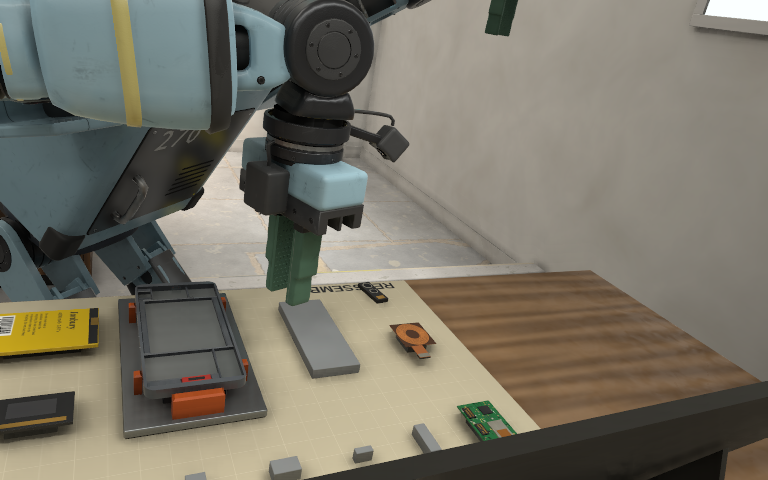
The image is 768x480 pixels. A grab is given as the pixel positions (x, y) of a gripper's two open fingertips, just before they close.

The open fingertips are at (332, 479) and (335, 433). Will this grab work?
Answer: No

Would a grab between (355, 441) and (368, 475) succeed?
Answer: Yes

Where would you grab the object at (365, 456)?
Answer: [[354, 444], [370, 471]]

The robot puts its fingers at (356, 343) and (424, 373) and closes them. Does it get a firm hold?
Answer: No

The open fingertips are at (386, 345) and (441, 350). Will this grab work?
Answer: Yes

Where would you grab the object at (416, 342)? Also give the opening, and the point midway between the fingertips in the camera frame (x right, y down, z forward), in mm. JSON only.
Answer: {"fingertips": [[390, 350], [439, 344]], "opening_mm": 57, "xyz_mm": [32, 110, 573]}

